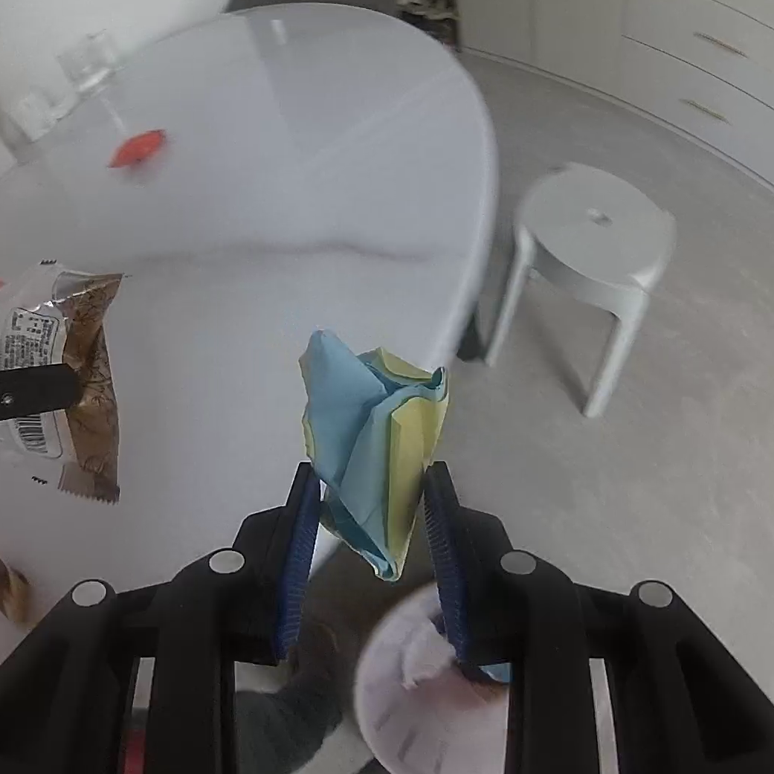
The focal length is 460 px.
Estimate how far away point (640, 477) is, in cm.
85.9
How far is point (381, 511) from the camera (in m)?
0.114
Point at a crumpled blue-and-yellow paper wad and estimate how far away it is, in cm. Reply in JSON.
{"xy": [372, 446], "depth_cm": 11.3}
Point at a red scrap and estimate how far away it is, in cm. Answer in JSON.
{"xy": [138, 146], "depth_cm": 44.0}
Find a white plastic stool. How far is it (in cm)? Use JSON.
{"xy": [588, 245], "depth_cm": 66.6}
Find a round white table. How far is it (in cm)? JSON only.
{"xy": [298, 119], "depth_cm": 42.8}
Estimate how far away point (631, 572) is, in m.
0.770
